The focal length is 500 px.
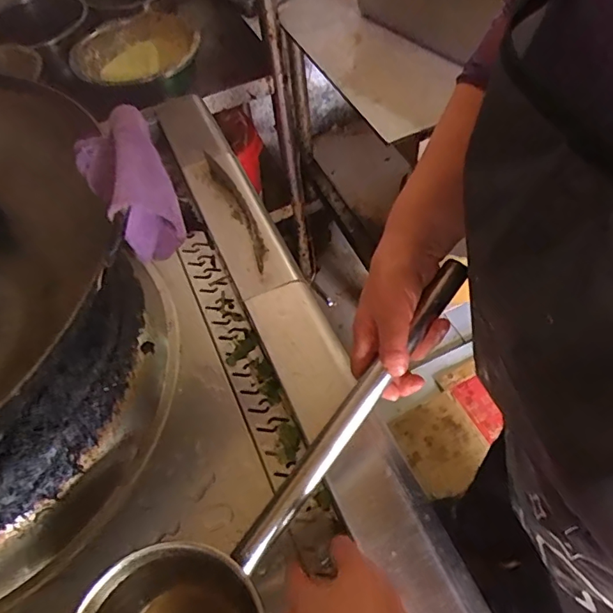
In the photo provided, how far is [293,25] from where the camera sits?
0.997m

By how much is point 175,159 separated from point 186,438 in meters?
0.445

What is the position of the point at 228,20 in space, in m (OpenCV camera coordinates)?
(-0.165, -0.612, 1.103)

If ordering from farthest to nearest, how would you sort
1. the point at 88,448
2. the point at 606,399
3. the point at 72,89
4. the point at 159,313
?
the point at 72,89, the point at 159,313, the point at 88,448, the point at 606,399

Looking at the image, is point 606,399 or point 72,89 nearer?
point 606,399

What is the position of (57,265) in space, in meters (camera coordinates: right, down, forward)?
(-0.276, -0.045, 0.565)

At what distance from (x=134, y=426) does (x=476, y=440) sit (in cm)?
96.3

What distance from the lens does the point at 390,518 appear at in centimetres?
44.3

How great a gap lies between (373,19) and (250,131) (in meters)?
0.343

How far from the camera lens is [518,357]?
0.221 m

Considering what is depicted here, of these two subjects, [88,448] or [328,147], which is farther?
[328,147]

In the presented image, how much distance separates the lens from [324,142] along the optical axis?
1.610 metres

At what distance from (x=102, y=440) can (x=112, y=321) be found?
130mm

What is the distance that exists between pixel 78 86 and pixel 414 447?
105.6 cm

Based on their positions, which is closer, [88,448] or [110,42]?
[88,448]

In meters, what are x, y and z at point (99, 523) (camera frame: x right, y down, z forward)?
(-0.207, 0.218, 0.499)

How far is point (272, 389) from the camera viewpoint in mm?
566

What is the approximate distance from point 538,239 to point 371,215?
129.3 centimetres

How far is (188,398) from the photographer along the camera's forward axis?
568 millimetres

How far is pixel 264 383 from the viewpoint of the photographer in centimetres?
57.0

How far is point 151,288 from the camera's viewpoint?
0.667m

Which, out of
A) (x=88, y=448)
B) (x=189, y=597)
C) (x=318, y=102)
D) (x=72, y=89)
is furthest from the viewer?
(x=318, y=102)

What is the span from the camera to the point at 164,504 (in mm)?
511
